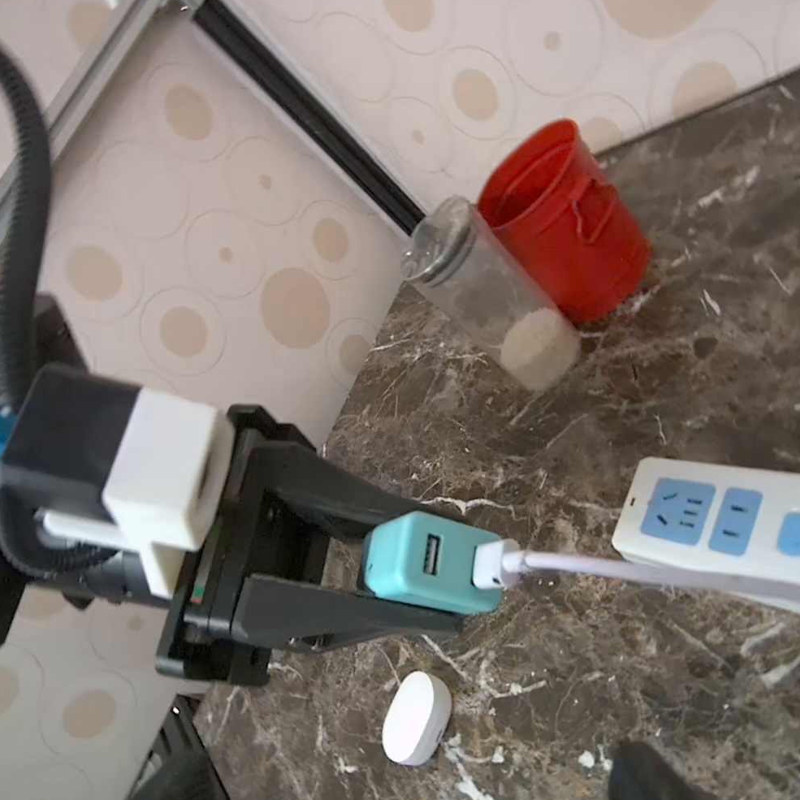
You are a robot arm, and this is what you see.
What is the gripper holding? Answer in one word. Charger
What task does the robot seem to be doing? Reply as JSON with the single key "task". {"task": "handling a charger with a cable plugged into it, near a power strip"}
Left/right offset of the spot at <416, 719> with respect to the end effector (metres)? Should be 0.001 m right.
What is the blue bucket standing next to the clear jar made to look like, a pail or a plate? A pail, but it's red, not blue.
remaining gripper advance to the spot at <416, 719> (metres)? I'd say 0.206 m.
